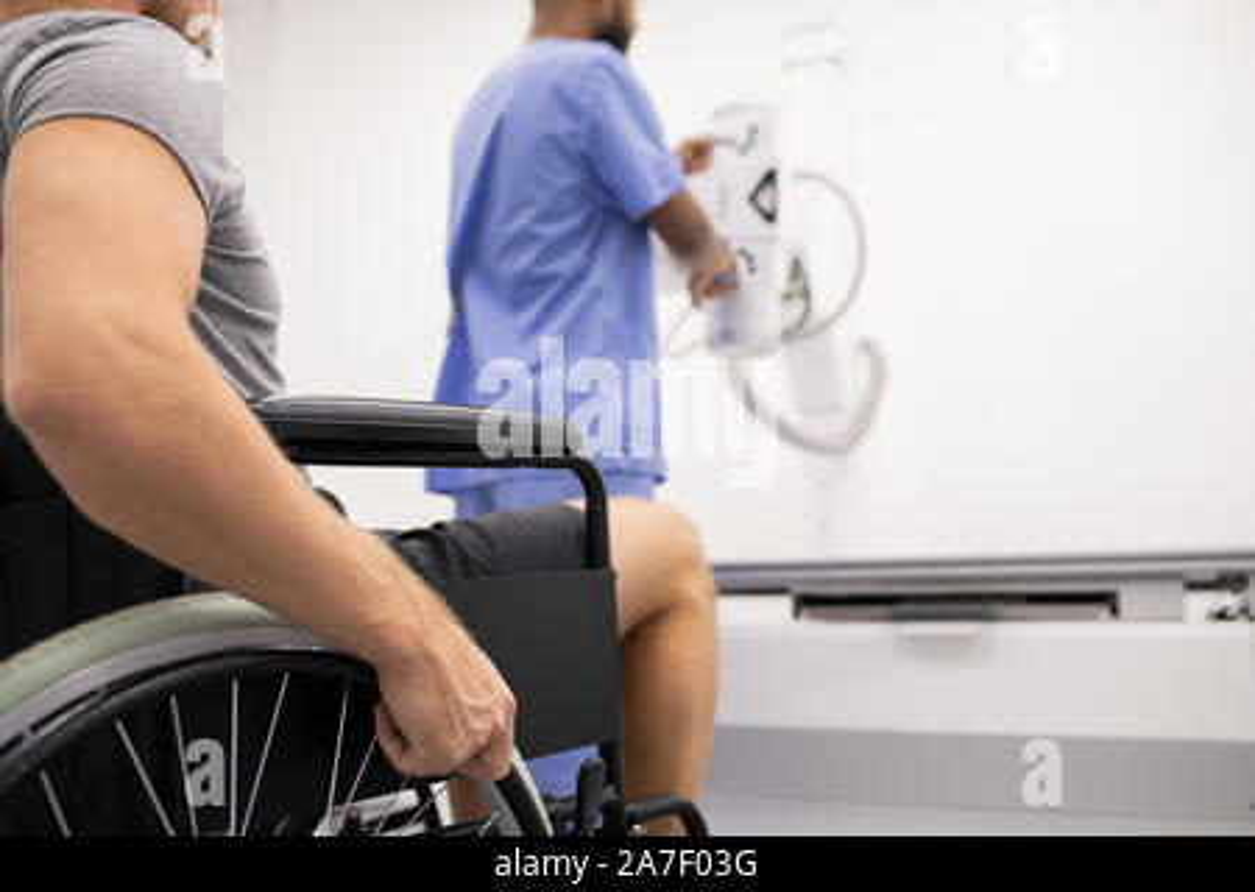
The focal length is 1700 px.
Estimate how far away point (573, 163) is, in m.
2.683
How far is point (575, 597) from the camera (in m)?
1.787
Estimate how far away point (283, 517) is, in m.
1.406
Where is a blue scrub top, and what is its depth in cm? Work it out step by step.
Position in the image: (559, 252)
Endpoints: (525, 475), (559, 40)
Span in the image = sqrt((559 - 525)^2 + (475 - 40)^2) = 436 px
Real span: about 68.7 cm
Depth = focal length * real span / span in the image = 1700 * 68.7 / 436 = 267.9 cm
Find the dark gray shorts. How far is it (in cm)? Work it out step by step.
Position in the image: (497, 544)
Endpoints: (400, 553), (584, 536)
Span in the image = sqrt((584 - 400)^2 + (553 - 536)^2) = 185 px
Real span: about 19.4 cm
Depth = focal length * real span / span in the image = 1700 * 19.4 / 185 = 178.3 cm
